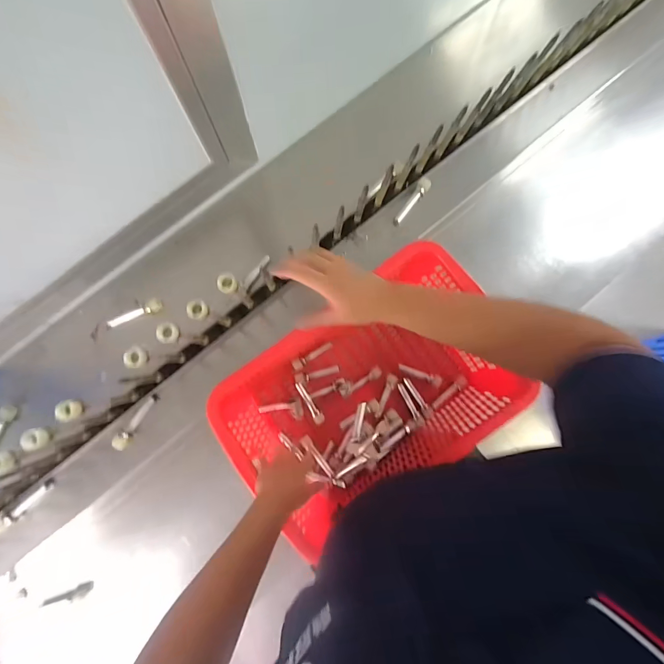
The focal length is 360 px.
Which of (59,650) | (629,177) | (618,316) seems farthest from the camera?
(618,316)

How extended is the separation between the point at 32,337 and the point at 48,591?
1.672 feet

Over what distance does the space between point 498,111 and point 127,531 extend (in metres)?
1.08

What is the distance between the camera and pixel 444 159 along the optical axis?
2.212ft

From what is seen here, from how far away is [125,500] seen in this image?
0.69 m

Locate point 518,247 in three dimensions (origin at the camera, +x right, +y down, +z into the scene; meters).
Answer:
(0.432, -0.197, 0.832)

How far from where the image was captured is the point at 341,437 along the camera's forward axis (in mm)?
752

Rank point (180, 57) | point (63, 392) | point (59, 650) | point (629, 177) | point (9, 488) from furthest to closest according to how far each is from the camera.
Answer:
1. point (629, 177)
2. point (59, 650)
3. point (63, 392)
4. point (9, 488)
5. point (180, 57)

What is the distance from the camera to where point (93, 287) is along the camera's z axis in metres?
0.62

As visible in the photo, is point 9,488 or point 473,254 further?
point 473,254

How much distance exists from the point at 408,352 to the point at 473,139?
44.0cm

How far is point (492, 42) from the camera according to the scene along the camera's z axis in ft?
2.42

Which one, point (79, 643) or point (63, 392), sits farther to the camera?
point (79, 643)

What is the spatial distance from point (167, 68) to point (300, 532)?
684 mm

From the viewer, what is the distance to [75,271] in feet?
1.86

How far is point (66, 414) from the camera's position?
43.8 cm

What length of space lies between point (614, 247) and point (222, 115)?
86.5 cm

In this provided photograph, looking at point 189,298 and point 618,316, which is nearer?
point 189,298

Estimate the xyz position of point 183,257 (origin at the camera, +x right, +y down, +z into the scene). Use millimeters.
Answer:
(-306, -154, 722)

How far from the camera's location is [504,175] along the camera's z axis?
2.742 ft

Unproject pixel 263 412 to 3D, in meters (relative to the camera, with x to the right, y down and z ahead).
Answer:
(-0.146, 0.170, 0.753)

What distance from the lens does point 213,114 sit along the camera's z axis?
1.575ft

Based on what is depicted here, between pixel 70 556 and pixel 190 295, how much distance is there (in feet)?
1.79
